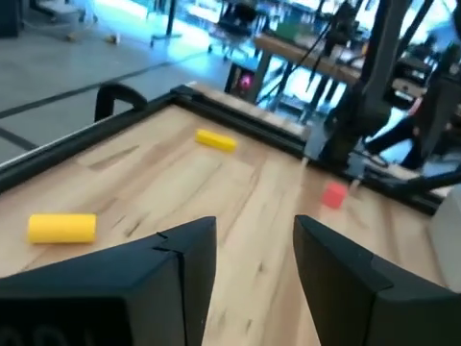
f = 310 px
the yellow block width: 0.030 metres
